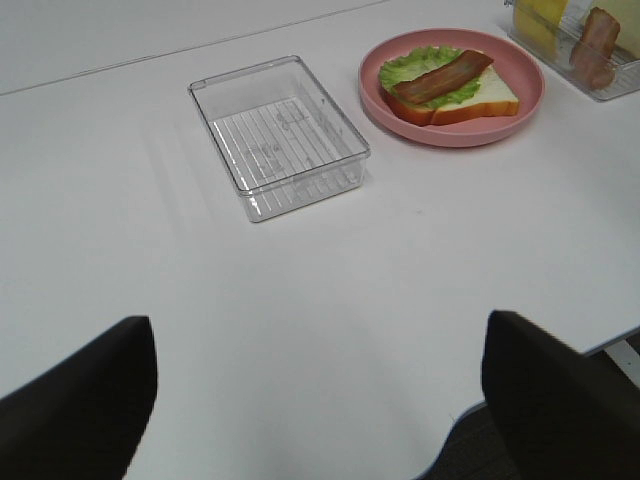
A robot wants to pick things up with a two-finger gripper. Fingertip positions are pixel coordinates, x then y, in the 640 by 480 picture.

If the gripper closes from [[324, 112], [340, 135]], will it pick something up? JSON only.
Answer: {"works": false, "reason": "too_narrow"}

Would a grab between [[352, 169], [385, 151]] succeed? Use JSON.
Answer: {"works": false, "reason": "off_balance"}

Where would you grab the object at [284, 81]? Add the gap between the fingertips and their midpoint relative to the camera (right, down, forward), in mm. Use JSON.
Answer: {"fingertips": [[313, 134], [361, 126]], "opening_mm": 53, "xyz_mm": [21, -94, 528]}

